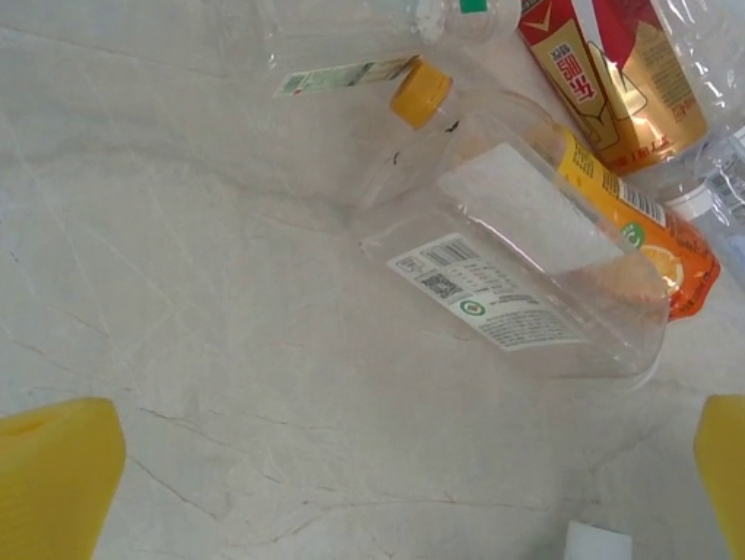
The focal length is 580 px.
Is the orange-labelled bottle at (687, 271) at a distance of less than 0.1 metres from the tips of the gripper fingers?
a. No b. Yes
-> a
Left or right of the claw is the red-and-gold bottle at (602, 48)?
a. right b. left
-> a
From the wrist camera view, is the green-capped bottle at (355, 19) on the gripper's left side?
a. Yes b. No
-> a
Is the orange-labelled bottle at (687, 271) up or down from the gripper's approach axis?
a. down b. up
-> a
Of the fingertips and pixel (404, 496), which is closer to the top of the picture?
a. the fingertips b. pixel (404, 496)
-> a
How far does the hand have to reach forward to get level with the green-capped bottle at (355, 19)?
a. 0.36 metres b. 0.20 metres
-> b
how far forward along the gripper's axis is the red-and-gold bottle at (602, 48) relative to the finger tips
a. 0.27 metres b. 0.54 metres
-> a
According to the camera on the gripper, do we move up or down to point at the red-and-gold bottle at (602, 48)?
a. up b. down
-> a
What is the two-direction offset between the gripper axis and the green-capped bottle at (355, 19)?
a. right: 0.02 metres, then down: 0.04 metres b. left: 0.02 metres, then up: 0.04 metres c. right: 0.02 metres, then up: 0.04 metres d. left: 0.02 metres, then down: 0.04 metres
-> b
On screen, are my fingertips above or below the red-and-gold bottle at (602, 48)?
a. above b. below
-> b
